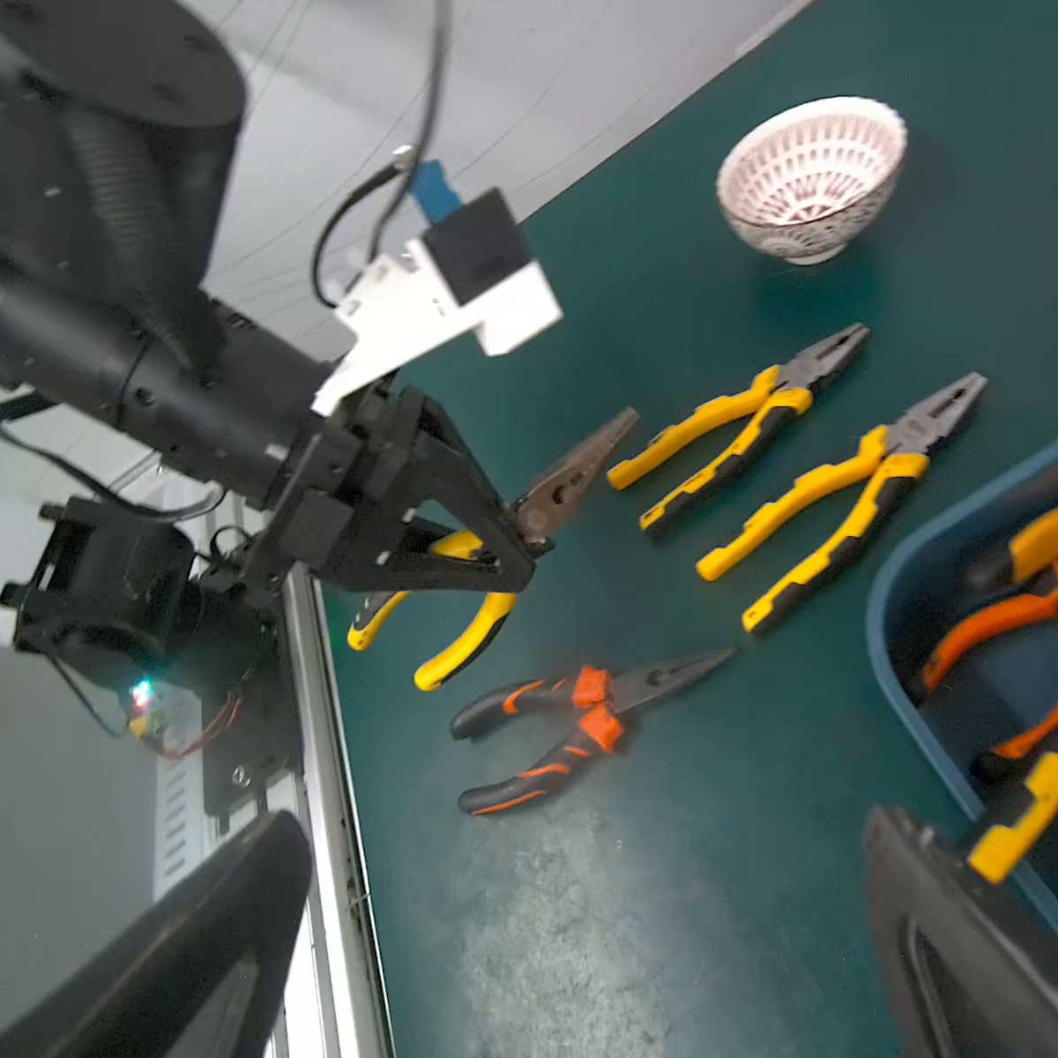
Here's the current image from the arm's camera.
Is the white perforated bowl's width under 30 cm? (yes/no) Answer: yes
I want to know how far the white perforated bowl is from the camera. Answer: 42.0 cm or so.
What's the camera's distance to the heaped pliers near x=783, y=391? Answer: Close to 36.4 cm.
